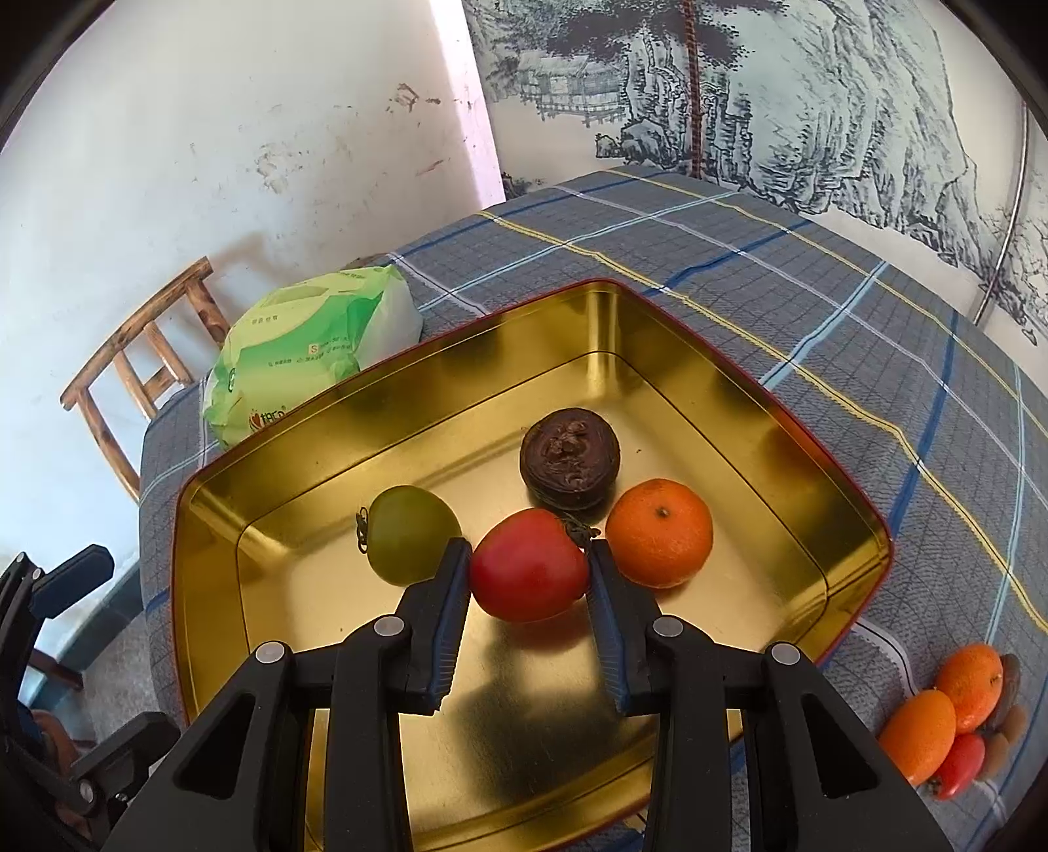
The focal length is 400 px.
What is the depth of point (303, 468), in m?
0.175
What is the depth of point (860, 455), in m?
0.154
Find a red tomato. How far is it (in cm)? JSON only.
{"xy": [529, 572], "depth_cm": 10.2}
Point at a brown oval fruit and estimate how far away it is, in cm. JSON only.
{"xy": [569, 453], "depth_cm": 15.1}
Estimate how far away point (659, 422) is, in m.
0.184
